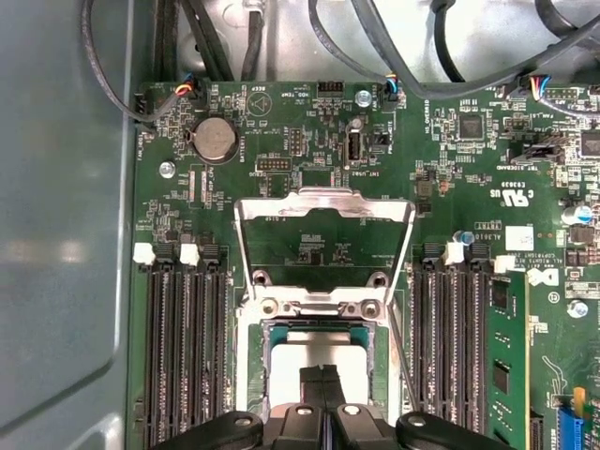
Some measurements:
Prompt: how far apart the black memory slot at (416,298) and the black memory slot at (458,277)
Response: 21 millimetres

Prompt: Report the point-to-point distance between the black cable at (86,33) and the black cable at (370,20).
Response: 107 millimetres

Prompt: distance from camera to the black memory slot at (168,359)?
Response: 173 millimetres

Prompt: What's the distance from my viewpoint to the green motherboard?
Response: 160 millimetres

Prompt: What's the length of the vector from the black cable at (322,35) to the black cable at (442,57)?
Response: 85 millimetres

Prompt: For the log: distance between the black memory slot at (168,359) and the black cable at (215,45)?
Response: 158 millimetres

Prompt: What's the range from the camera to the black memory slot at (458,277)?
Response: 169 millimetres

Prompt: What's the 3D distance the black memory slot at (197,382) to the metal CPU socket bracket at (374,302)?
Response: 90 millimetres

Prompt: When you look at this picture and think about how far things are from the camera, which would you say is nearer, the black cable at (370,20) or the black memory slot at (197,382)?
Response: the black cable

